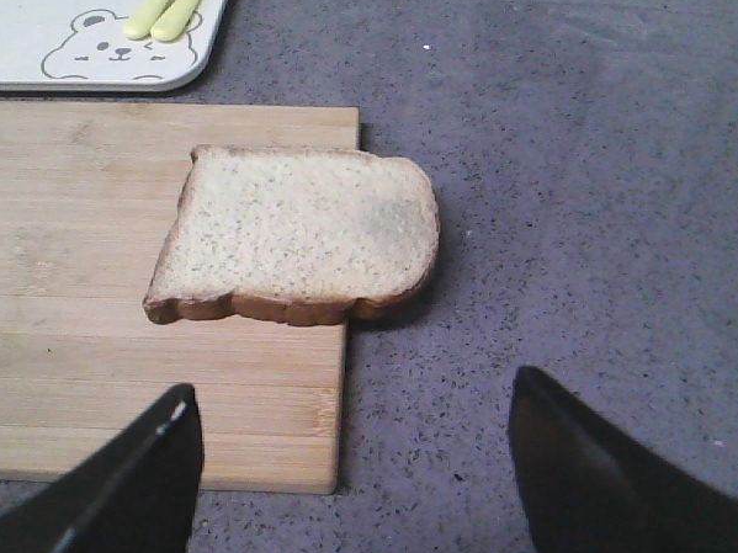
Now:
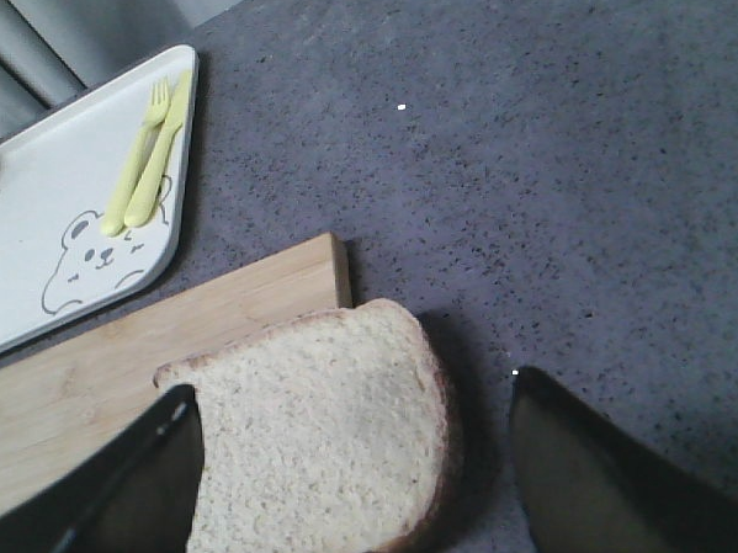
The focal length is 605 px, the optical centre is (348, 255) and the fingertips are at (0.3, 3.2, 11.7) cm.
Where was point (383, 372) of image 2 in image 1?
[396, 203]
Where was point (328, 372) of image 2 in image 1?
[352, 190]
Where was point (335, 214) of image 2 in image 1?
[354, 101]
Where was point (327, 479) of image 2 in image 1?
[340, 252]
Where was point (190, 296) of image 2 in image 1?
[219, 109]
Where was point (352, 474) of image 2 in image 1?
[361, 254]
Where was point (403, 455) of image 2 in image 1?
[401, 253]
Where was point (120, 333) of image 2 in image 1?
[141, 113]
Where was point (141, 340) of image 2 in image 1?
[164, 126]
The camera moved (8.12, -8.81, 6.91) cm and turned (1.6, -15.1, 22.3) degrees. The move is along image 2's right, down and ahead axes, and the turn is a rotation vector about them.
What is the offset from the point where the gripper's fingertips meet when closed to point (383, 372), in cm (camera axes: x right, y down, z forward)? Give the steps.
Match in image 1: (396, 203)
Lens distortion: small
With the camera's turn undone = (396, 203) rotated by (-1.6, 15.1, -22.3) degrees = (537, 171)
Disparity in y = 171 - 372 = -201 px
Pixels from centre = 171 - 255 = -84 px
Depth = (focal length * move down - pixels from centre * move ahead) / disparity = (605 * (-8.81) - (-84) * 6.91) / (-201) = (-5330.05 - (-580.44)) / (-201) = -4749.61 / (-201) = 23.6 cm
Right of the camera = (x - centre x) * depth / focal length = (383 - 348) * 23.6 / 605 = 1.4 cm
Down from the camera = (y - centre y) * depth / focal length = (372 - 255) * 23.6 / 605 = 4.6 cm
Offset = (right, down, depth) - fingertips = (1.4, 4.6, 23.6) - (0.3, 3.2, 11.7) = (1.1, 1.4, 11.9) cm
Would the fingertips close on that exact spot? no
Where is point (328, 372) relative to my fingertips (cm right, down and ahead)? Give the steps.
Match in image 1: (352, 190)
Lens distortion: small
With the camera's turn undone = (352, 190) rotated by (-1.6, 15.1, -22.3) degrees = (488, 177)
Disparity in y = 177 - 372 = -195 px
Pixels from centre = 177 - 255 = -78 px
Depth = (focal length * move down - pixels from centre * move ahead) / disparity = (605 * (-8.81) - (-78) * 6.91) / (-195) = (-5330.05 - (-538.98)) / (-195) = -4791.07 / (-195) = 24.6 cm
Right of the camera = (x - centre x) * depth / focal length = (328 - 348) * 24.6 / 605 = -0.8 cm
Down from the camera = (y - centre y) * depth / focal length = (372 - 255) * 24.6 / 605 = 4.8 cm
Offset = (right, down, depth) - fingertips = (-0.8, 4.8, 24.6) - (0.3, 3.2, 11.7) = (-1.1, 1.6, 12.9) cm
Would the fingertips close on that exact spot? no
